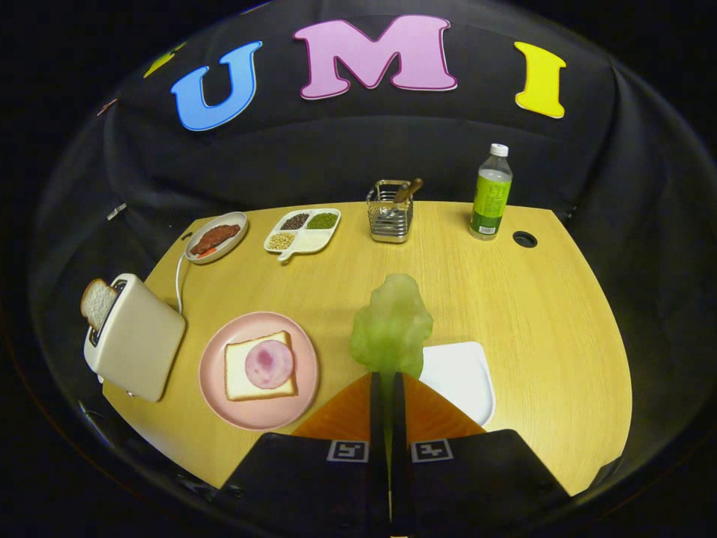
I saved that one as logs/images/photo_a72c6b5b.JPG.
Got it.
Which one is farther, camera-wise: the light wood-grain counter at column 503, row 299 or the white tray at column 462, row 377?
light wood-grain counter
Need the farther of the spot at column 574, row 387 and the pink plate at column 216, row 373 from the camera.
pink plate at column 216, row 373
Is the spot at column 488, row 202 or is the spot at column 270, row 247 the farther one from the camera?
spot at column 270, row 247
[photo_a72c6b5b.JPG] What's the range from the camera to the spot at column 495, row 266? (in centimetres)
38.3
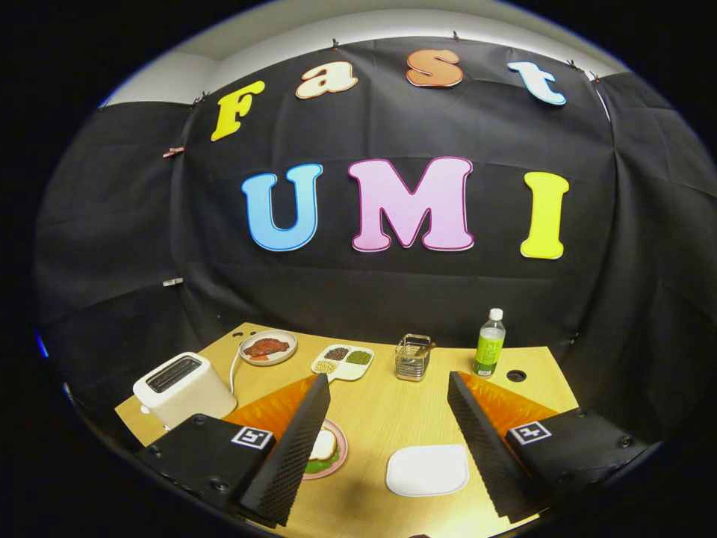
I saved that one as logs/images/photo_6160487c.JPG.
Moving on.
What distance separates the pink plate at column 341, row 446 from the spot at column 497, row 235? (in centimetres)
72.2
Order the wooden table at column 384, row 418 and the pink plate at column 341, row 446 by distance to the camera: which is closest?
pink plate
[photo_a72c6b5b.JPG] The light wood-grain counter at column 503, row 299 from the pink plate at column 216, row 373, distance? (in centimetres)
46.2
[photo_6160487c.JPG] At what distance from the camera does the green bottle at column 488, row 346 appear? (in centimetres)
46.8
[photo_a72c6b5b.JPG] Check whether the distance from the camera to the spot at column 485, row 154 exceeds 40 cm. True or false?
true
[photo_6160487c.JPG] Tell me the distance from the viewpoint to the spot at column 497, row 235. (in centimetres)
62.6
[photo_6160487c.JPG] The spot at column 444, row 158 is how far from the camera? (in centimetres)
60.5
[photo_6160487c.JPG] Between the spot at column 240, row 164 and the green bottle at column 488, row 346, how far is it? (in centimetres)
108.1
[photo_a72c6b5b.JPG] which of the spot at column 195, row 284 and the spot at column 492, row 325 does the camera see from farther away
spot at column 195, row 284
